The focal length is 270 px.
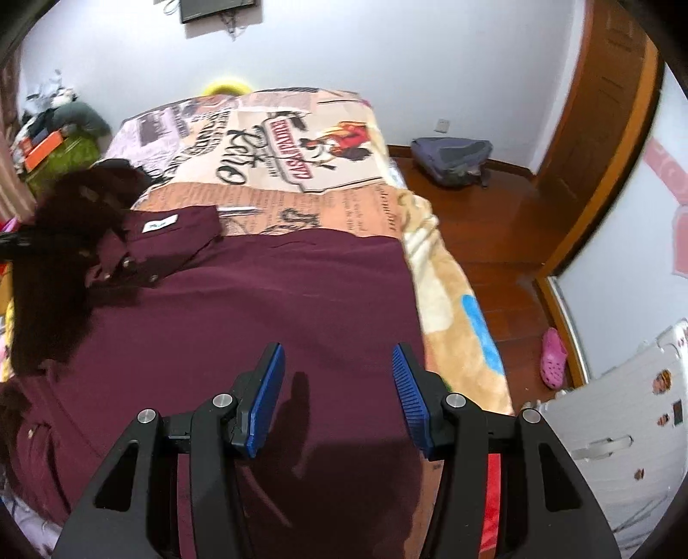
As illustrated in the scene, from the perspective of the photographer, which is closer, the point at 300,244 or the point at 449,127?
the point at 300,244

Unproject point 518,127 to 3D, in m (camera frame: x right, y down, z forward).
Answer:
(1.249, -1.069, 1.236)

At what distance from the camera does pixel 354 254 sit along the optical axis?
0.237 metres

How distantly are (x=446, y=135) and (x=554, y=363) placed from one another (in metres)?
1.410

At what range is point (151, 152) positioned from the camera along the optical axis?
0.485 metres

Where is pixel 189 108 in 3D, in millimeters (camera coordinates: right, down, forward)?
(-426, -518, 561)

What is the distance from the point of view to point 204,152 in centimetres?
46.5

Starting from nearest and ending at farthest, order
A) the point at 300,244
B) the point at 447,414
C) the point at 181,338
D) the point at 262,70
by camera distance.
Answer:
the point at 447,414, the point at 181,338, the point at 300,244, the point at 262,70

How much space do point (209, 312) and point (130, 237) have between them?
0.241 metres

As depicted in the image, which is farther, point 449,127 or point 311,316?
point 449,127

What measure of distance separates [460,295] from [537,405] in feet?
2.472

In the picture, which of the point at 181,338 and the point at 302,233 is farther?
the point at 302,233

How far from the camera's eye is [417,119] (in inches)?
50.86

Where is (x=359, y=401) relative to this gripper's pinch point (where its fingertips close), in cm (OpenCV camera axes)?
(1.3, 3.0, 1.1)

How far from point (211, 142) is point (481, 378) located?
2.192 feet

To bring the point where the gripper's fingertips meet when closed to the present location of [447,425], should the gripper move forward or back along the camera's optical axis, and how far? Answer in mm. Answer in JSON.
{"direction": "back", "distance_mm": 63}

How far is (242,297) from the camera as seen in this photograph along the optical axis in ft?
0.612

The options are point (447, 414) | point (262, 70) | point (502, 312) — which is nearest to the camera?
point (447, 414)

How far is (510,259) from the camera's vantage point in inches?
40.51

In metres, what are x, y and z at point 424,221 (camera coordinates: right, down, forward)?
(0.125, -0.088, 0.348)

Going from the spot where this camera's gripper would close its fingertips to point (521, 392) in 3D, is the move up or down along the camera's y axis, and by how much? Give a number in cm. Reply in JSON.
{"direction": "down", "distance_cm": 33.7}

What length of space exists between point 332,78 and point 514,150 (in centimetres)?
134.6

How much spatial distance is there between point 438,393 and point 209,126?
2.320 ft

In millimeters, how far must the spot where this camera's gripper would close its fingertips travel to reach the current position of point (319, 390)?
31

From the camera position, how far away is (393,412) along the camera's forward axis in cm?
13.6

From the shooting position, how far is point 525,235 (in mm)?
1133

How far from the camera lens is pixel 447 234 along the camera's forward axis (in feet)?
3.581
